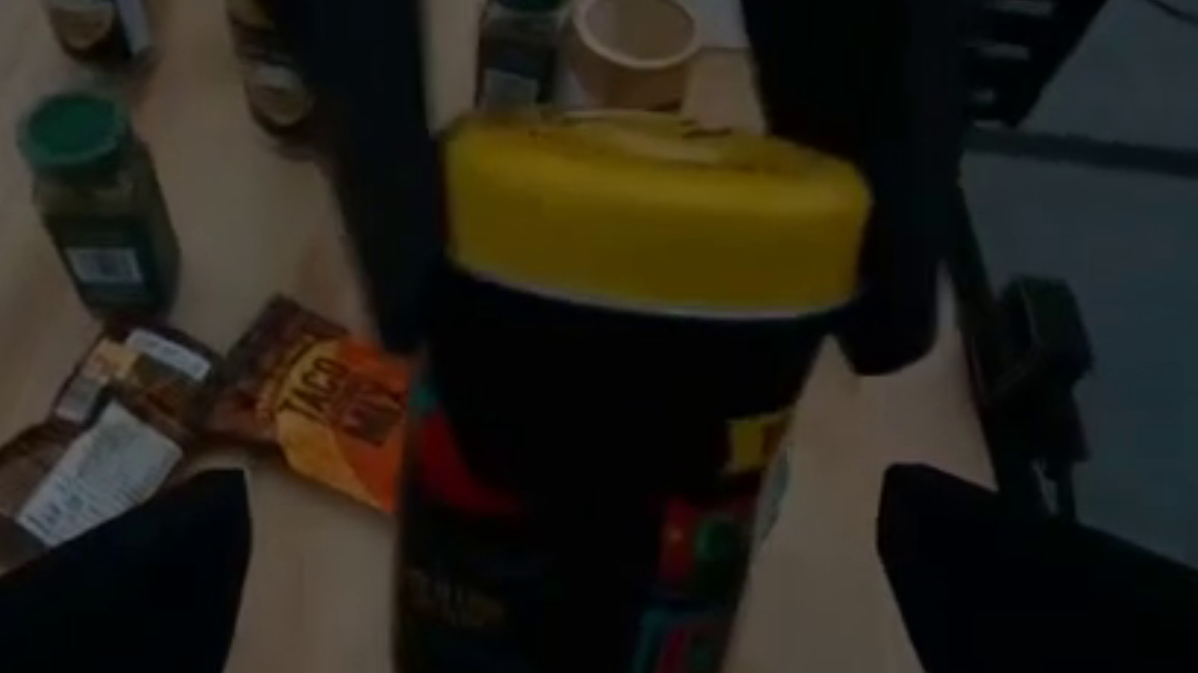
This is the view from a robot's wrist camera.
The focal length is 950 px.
### With respect to the image's vertical axis, is the brown packet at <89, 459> displaced down or up from the yellow lid at <638, 210>?
down

### When the yellow lid at <638, 210> is moved to the brown packet, does it go right or left in the photo?
left

### Which side of the image would the yellow lid at <638, 210> move toward on its way to the green lid at <77, 130>, the left or the right?
left

### Is the width of the green lid at <77, 130> under 7 centimeters?
yes

### How does the green lid at <77, 130> compare with the yellow lid at <638, 210> in distance from the camera? Answer closer or farther.
farther

### In the displayed image, does the green lid at <77, 130> lie down or up relative to the brown packet?
up

### To reach where the brown packet sits, must the yellow lid at <638, 210> move closer to the camera or farther from the camera?
farther

